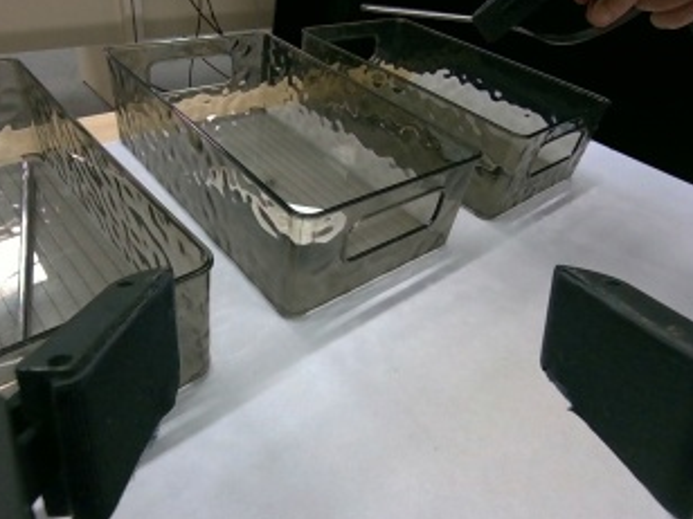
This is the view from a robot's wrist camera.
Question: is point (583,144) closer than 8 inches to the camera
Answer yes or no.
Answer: No.

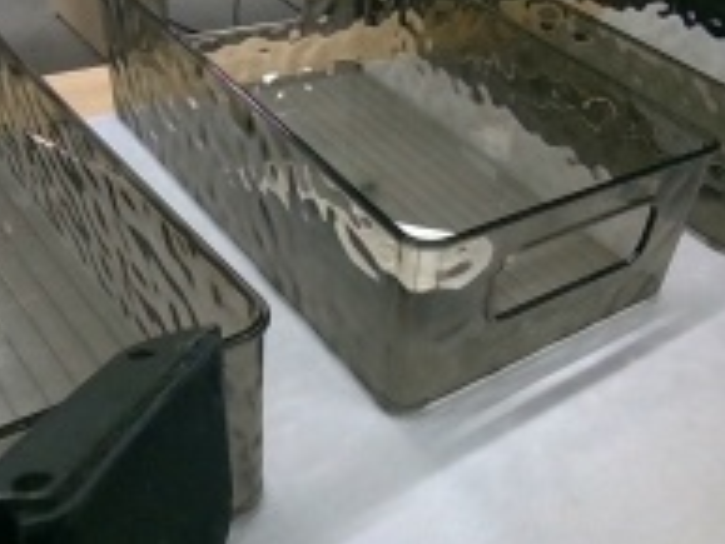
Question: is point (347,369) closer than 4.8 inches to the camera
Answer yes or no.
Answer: No.

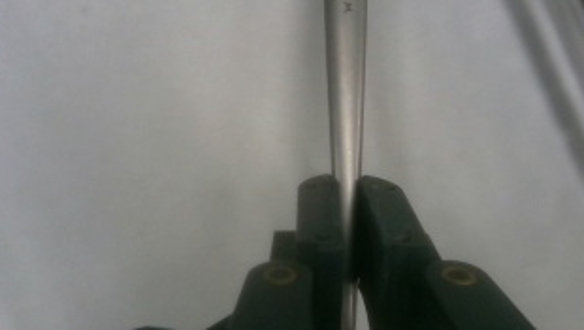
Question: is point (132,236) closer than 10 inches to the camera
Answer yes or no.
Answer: Yes.

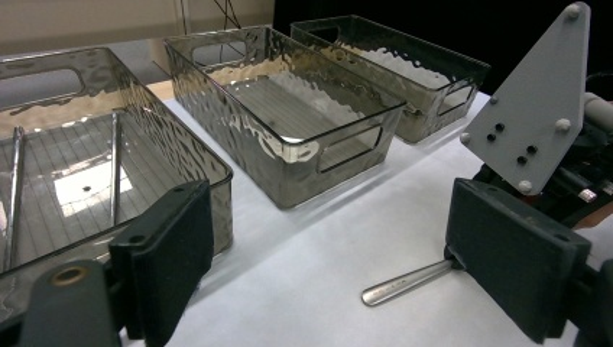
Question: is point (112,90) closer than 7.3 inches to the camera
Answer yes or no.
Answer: No.

